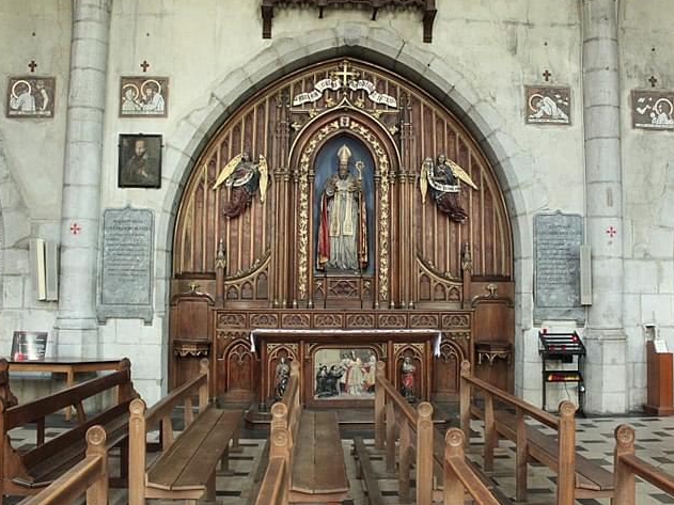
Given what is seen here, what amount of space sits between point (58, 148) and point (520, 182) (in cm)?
568

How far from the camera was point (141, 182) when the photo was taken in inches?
348

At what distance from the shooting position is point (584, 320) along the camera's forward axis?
8923mm

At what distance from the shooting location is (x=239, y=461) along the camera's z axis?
20.3ft

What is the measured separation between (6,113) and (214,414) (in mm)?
5211

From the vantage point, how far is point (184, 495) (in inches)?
152

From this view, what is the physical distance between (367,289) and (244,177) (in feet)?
7.05

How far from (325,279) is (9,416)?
563cm

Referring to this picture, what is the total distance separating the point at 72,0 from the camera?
8.94 metres

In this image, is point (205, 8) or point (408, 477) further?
point (205, 8)

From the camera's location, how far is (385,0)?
8.98 metres

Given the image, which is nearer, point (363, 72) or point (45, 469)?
point (45, 469)

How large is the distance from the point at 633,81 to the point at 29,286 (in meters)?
7.87

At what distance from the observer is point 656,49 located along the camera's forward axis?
9273 millimetres

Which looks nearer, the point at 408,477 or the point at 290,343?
the point at 408,477

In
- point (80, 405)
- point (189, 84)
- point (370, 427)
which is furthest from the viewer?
point (189, 84)

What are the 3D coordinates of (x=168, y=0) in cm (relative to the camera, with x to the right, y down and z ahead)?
(-211, -316, 912)

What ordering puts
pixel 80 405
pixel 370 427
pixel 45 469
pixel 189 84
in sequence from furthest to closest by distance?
pixel 189 84, pixel 370 427, pixel 80 405, pixel 45 469

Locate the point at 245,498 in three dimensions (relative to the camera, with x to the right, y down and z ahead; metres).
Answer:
(-0.65, 1.73, 5.14)

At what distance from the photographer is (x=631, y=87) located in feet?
30.1

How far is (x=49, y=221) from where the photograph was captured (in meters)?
8.74

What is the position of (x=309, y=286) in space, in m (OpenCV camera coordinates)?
(-0.36, 0.44, 9.40)

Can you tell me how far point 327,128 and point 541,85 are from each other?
9.11ft
